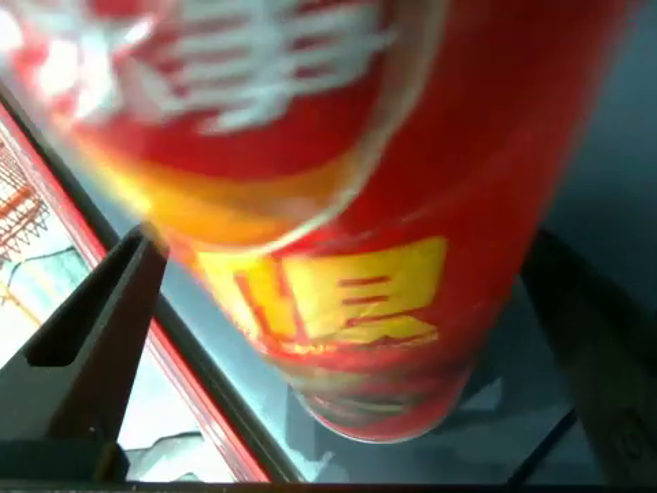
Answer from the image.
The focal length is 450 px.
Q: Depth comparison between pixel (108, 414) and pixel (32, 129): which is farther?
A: pixel (32, 129)
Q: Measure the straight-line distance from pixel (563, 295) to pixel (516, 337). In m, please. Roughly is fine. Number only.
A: 0.09
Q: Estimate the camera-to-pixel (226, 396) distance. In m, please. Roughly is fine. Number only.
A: 0.18
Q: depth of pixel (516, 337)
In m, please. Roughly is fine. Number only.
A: 0.18
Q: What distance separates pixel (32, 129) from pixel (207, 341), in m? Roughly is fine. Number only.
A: 0.19
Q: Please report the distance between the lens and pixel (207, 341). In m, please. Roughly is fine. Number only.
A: 0.19
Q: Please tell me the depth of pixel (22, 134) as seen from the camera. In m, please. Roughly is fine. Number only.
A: 0.27
